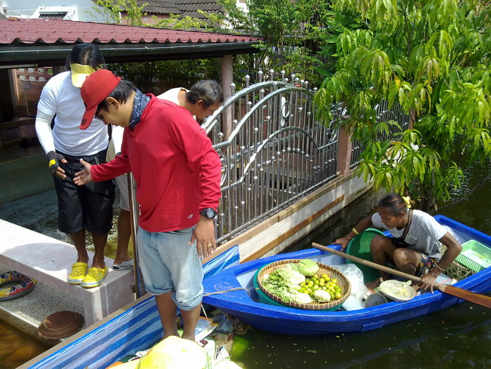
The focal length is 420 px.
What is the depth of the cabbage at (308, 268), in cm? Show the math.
Endpoints: (297, 267), (319, 267)
True size ≈ 20.9 cm
Size in pixels = 319 − 297 = 22 px
Depth = focal length × true size / size in pixels = 420 × 20.9 / 22 = 399.0 cm
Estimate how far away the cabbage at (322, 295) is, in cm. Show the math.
Endpoints: (313, 296), (330, 296)
True size ≈ 15.1 cm
Size in pixels = 330 − 313 = 17 px
Depth = focal length × true size / size in pixels = 420 × 15.1 / 17 = 373.1 cm
